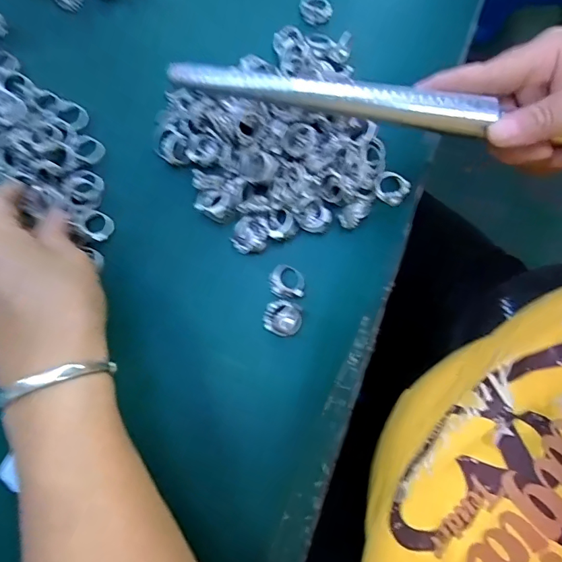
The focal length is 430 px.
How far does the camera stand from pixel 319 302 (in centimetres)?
30.1

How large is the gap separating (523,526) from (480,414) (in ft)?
0.196

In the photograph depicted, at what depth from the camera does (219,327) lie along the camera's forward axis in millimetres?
307

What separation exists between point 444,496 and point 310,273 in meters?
0.158

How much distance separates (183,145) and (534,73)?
22.3 cm

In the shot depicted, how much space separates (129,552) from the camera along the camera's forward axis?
18.9cm

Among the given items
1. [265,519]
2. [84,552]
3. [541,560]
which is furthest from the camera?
[265,519]

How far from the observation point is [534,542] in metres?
0.167

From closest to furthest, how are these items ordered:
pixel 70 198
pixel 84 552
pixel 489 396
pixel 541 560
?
pixel 541 560, pixel 84 552, pixel 489 396, pixel 70 198

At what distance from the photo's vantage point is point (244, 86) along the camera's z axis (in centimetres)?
23.5

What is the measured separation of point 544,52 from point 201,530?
0.336 meters

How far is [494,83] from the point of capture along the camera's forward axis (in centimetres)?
24.8

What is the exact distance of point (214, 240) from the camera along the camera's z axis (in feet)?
1.014

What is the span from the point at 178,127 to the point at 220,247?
94 mm

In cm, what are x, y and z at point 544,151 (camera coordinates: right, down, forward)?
(15.1, -7.4, 25.0)

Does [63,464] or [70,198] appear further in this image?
[70,198]

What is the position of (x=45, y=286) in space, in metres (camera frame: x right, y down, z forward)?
(-0.114, 0.002, 0.211)

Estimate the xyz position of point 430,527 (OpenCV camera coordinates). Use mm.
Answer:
(67, 111, 196)

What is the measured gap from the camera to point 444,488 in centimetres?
20.5

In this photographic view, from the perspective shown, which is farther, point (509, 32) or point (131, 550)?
point (509, 32)

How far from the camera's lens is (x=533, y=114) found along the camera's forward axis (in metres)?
0.234

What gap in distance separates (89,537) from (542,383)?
0.720ft

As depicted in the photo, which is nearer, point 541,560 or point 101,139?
point 541,560
